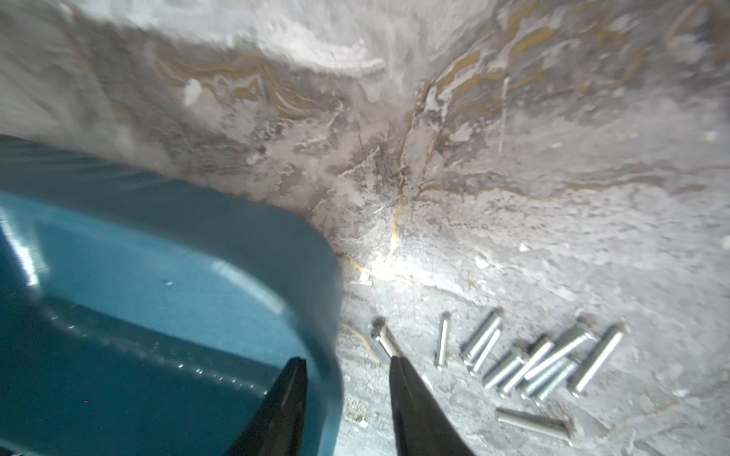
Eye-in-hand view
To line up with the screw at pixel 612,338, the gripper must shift right.
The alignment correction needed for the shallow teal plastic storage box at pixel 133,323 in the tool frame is 15.9cm left and 5.5cm down.
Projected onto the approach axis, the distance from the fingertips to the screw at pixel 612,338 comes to 3.0cm.
